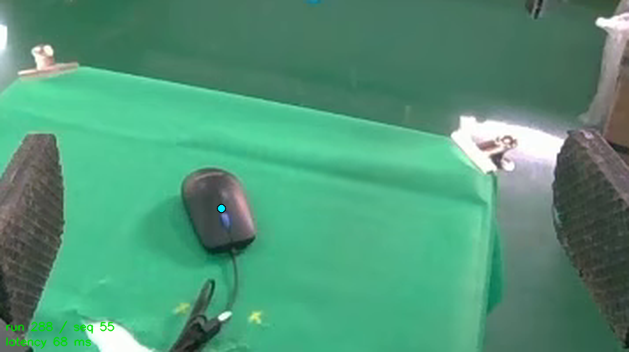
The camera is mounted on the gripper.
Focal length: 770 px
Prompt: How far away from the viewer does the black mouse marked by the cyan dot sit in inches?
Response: 28.5

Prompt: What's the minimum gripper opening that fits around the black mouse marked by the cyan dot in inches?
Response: 2.3

